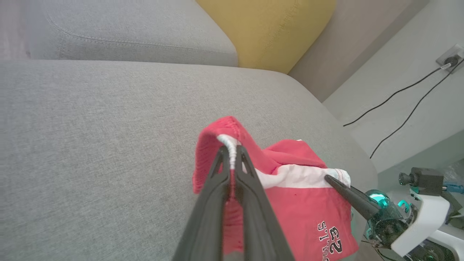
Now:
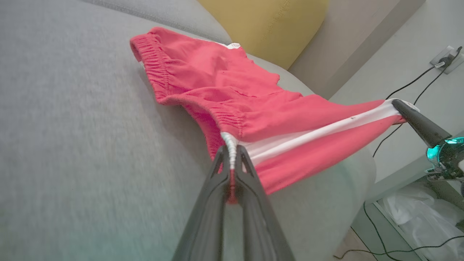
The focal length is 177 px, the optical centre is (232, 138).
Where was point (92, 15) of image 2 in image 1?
[115, 104]
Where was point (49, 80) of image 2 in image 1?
[118, 238]
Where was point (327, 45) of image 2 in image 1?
[333, 45]
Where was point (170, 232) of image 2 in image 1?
out of view
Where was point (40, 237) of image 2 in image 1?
out of view
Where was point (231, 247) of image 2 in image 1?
out of view
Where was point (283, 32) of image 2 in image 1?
[288, 38]
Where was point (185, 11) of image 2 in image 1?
[186, 27]
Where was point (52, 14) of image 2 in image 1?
[79, 125]
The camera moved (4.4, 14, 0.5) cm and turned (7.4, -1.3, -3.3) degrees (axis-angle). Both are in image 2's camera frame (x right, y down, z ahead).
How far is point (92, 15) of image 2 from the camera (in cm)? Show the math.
Same point in image 1: (115, 104)
Lens distortion: too large to triangulate
Depth by eye ≈ 22.2 cm
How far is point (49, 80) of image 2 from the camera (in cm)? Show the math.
Same point in image 1: (118, 238)
Lens distortion: too large to triangulate
Depth by eye ≈ 12.9 cm
